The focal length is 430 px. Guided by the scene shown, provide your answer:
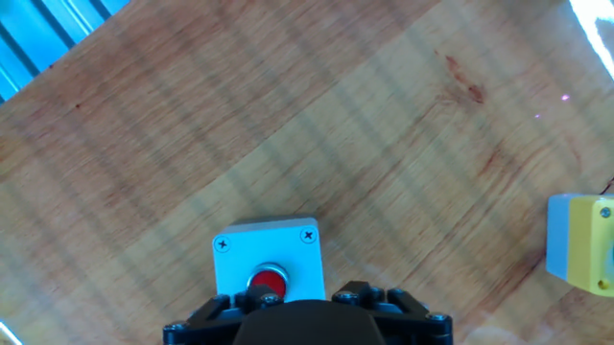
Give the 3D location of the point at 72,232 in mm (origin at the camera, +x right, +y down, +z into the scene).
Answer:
(-209, 47, 382)

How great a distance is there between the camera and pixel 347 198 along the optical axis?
38.5cm

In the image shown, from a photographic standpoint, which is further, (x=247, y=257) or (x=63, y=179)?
(x=63, y=179)

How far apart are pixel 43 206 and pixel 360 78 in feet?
0.98

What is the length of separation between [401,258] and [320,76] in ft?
0.58

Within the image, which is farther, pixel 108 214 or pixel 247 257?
pixel 108 214

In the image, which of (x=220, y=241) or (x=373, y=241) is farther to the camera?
(x=373, y=241)

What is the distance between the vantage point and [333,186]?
384 millimetres

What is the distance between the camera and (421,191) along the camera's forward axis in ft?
1.26

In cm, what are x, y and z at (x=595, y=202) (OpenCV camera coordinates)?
(21.1, 1.8, 32.2)

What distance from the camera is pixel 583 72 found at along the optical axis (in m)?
0.38

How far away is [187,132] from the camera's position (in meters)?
0.38

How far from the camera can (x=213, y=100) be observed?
14.97 inches

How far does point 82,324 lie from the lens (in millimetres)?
385

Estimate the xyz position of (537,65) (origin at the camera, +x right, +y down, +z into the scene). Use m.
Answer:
(0.199, -0.099, 0.381)

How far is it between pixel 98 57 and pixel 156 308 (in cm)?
22.5

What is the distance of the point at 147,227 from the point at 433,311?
26.5cm

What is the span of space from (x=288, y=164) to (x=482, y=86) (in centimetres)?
18.3

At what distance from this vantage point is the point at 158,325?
38.6 cm

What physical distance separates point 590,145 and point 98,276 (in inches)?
17.72

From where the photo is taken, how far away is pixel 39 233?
1.253ft
